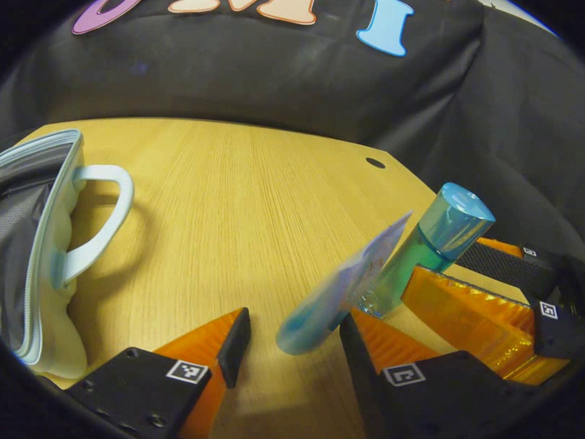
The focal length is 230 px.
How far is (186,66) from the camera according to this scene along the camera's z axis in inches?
14.58

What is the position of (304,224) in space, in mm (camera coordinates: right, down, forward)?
(14, 6, 271)

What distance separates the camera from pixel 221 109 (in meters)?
0.48

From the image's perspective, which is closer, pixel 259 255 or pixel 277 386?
pixel 277 386

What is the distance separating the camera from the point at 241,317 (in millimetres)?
131

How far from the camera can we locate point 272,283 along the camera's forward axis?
0.19 m

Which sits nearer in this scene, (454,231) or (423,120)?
(454,231)

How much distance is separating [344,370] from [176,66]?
0.65 meters

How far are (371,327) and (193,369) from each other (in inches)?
3.62

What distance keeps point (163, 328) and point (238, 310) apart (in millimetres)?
61

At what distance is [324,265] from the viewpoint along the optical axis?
226 mm

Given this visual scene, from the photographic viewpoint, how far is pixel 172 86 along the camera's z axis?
399mm

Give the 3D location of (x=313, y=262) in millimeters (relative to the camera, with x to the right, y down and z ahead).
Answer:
(21, 49, 225)

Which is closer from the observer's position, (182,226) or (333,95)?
(182,226)

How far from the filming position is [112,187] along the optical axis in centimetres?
22.3

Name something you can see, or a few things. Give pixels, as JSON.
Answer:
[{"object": "suitcase", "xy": [29, 242]}]

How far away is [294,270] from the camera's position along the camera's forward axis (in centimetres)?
21.1
